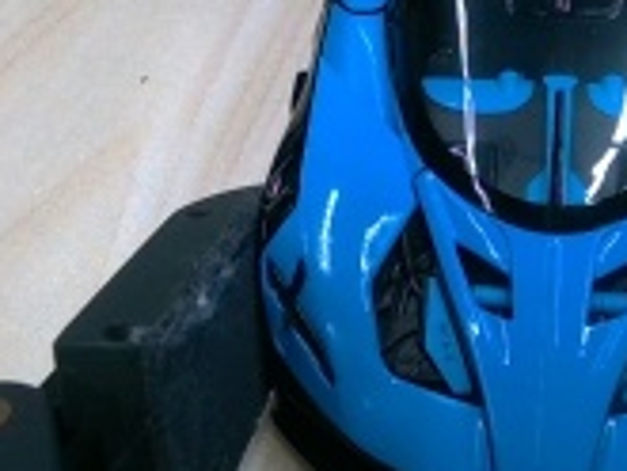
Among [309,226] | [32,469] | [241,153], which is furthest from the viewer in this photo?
[241,153]

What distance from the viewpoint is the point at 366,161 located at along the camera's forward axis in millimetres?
86

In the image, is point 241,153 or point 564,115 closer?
point 564,115

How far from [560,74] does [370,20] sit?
22mm

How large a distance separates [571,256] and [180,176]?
71 millimetres

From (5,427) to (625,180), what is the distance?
57 mm

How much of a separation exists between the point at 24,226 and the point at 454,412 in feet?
0.266

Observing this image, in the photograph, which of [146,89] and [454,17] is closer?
[454,17]

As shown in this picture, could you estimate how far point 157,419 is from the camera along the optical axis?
6.9cm

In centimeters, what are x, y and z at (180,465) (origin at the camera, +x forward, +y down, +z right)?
(7.2, 1.9, -1.0)

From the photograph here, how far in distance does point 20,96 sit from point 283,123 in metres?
0.046

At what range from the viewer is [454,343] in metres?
0.078

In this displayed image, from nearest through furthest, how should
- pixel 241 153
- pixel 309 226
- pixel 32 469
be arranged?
pixel 32 469 < pixel 309 226 < pixel 241 153

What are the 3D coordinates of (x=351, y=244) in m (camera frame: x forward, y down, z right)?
(0.084, 0.001, 0.004)

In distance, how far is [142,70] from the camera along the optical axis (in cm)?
14.4

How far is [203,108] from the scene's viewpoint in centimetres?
13.7

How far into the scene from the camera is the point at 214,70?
0.460ft

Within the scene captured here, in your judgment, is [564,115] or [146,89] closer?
[564,115]

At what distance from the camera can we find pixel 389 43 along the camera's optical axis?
89mm

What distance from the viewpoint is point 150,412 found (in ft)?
0.225

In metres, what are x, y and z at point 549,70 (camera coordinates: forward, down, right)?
(0.083, -0.017, 0.025)

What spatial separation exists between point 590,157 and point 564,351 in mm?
20

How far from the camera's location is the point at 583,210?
77 millimetres
